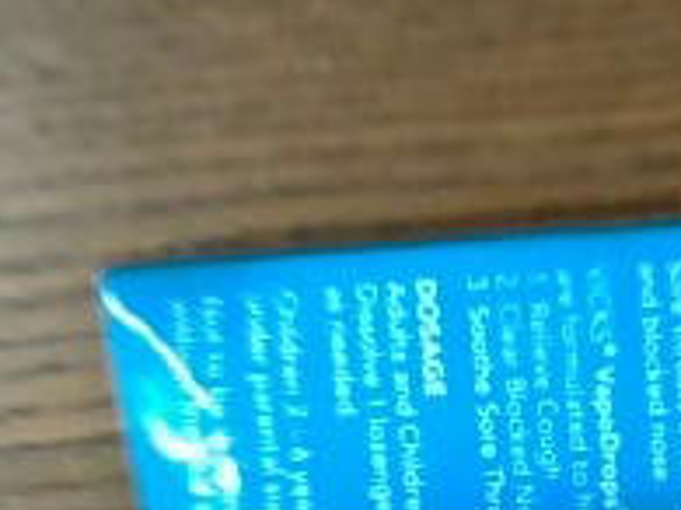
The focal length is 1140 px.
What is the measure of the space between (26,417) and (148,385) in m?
0.039

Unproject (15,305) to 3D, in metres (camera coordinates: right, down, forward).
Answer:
(-0.034, 0.006, 0.133)

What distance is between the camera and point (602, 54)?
0.388 ft

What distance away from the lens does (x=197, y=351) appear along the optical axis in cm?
9.9

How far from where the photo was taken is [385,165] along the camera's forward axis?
0.124 m

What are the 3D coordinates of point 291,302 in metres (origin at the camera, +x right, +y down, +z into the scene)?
(-0.003, 0.004, 0.097)

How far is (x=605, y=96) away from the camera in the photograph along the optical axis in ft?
0.390

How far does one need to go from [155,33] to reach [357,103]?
0.022m

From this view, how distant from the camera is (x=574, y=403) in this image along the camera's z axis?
92mm

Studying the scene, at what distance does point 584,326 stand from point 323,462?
0.025m

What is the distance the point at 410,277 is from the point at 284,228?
0.034m

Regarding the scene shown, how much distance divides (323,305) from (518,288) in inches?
0.64

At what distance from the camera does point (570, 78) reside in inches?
4.70

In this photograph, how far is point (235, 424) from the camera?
0.099m

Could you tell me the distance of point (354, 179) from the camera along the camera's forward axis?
125mm

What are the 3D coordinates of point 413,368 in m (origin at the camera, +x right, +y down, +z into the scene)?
(0.006, 0.009, 0.095)

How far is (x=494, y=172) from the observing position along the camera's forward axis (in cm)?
12.2
